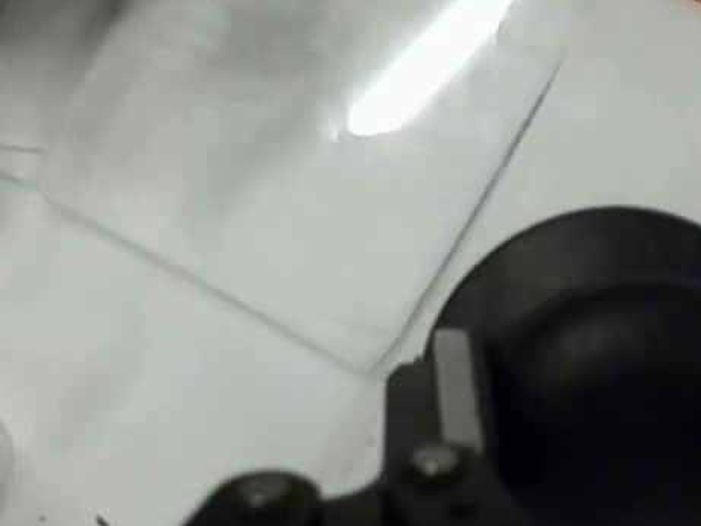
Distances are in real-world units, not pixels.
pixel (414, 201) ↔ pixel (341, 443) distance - 10 centimeters
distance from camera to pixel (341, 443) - 42 centimeters
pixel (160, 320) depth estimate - 42 centimeters
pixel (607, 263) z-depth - 16 centimeters
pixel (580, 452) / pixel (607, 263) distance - 3 centimeters
